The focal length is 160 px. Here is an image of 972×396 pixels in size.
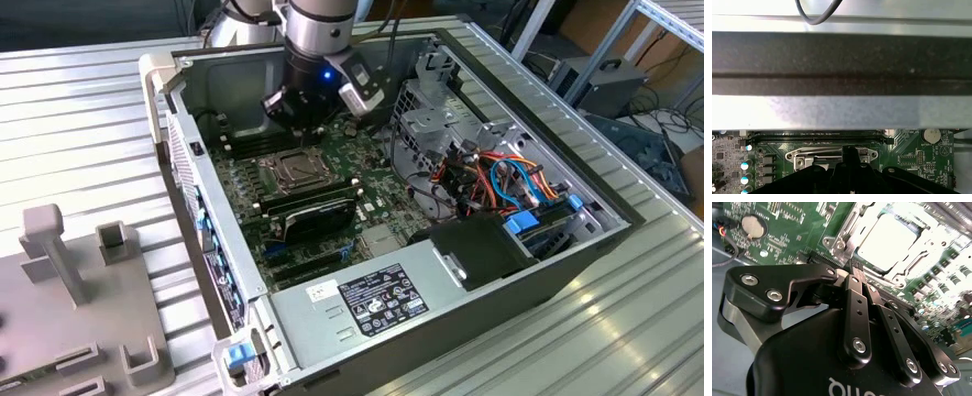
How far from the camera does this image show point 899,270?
16.6 cm

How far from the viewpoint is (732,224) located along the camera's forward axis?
0.15 metres

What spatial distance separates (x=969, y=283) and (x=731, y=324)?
0.726ft

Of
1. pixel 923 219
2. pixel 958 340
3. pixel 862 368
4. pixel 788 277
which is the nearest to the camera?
pixel 862 368

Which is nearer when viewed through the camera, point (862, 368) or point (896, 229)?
point (862, 368)

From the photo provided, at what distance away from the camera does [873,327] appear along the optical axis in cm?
9.7

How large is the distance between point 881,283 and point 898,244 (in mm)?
49

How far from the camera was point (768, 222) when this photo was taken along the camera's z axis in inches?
5.97

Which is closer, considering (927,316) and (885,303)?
(885,303)

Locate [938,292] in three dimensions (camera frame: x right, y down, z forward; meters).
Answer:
(0.113, -0.007, 0.186)

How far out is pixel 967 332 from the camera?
20.7 centimetres

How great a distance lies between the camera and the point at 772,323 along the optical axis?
0.07 meters

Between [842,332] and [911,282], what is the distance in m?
0.14

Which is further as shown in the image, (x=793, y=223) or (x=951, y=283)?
(x=951, y=283)

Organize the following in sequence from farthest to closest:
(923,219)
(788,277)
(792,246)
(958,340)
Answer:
(958,340)
(792,246)
(923,219)
(788,277)

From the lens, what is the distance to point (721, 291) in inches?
5.46

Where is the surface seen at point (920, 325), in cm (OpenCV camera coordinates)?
(10.8, 3.6, 21.7)

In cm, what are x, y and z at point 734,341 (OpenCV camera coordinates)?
(-7.9, 3.2, 11.8)

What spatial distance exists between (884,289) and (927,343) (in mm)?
97

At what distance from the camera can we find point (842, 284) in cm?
12.4

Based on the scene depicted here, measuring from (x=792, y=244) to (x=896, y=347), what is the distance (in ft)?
0.46

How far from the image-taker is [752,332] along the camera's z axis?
6.8 centimetres

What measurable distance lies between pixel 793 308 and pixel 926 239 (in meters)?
0.13
